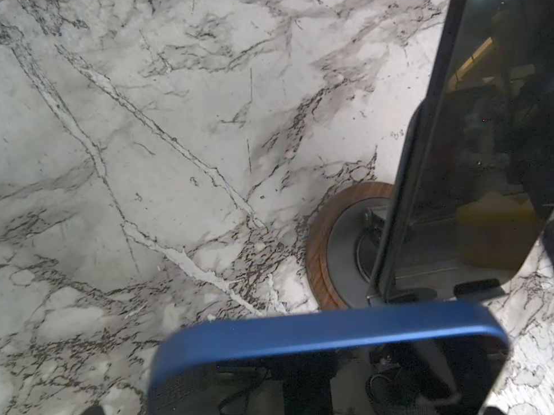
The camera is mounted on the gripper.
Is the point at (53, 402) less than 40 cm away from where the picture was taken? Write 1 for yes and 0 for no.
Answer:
1
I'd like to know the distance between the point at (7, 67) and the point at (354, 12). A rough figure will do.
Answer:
Around 22 cm
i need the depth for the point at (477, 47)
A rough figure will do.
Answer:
Around 10 cm
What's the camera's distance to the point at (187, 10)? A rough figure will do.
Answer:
Around 25 cm
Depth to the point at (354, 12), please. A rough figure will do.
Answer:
Around 27 cm
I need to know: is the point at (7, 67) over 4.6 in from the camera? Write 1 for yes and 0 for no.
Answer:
1
